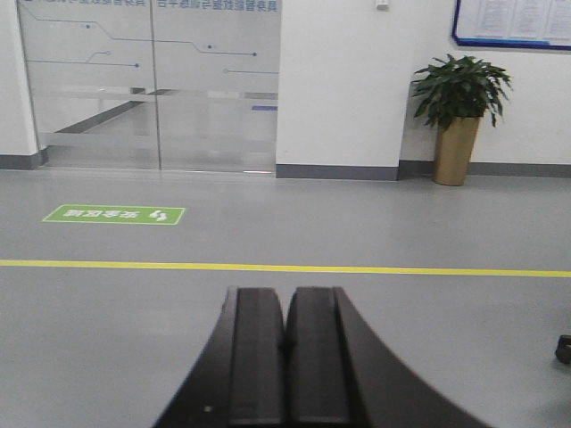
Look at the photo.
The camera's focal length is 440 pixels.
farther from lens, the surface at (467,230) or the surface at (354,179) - the surface at (354,179)
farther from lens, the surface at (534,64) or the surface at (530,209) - the surface at (534,64)
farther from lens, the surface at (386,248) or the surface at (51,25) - the surface at (51,25)
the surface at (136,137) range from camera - 10.9ft
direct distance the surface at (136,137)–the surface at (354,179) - 5.5ft
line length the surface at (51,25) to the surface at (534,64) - 11.6ft
